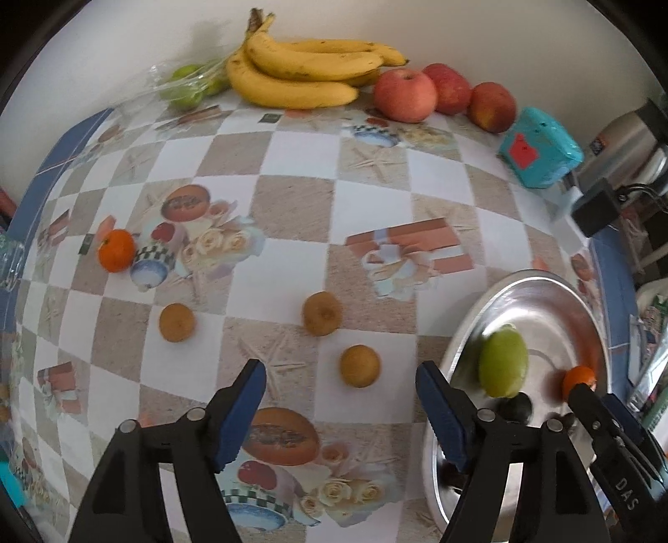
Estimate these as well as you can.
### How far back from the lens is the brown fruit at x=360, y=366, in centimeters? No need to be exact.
about 14 cm

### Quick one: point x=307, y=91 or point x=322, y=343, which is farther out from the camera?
point x=307, y=91

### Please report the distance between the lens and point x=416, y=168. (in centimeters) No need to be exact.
about 22 cm

